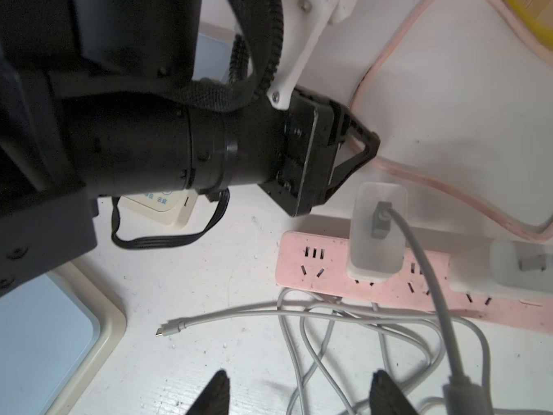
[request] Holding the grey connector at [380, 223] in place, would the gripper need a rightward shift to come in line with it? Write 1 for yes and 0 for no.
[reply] 1
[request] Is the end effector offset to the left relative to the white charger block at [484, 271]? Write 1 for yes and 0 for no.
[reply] 1
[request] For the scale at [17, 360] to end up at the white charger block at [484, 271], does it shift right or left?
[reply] right
